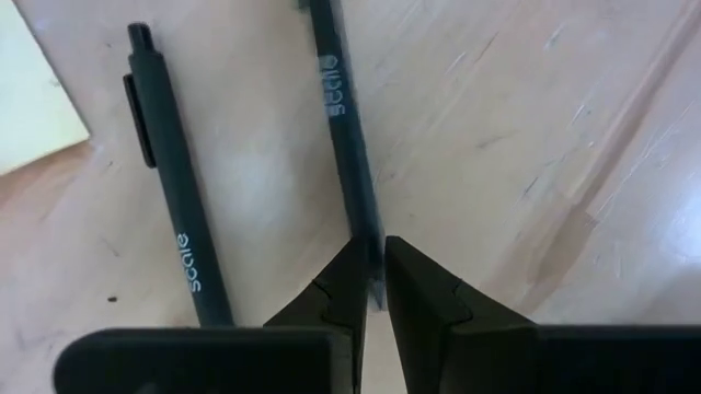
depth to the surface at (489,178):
123 mm
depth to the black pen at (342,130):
111 mm
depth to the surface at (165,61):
112 mm
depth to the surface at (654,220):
129 mm
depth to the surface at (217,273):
111 mm
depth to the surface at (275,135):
116 mm
